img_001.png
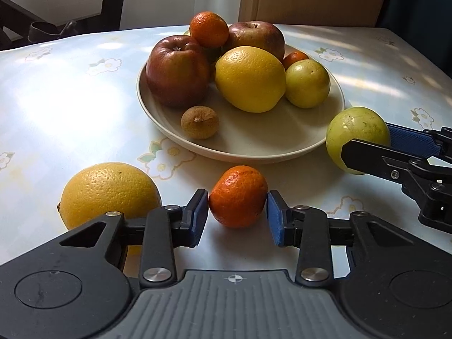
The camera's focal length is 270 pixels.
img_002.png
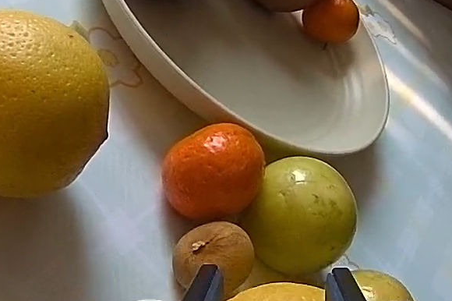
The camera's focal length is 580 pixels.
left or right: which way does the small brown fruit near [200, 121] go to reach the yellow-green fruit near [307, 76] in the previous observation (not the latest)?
right

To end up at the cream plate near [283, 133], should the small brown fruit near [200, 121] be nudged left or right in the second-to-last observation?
right

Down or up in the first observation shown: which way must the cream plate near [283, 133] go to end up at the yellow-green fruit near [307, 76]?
up

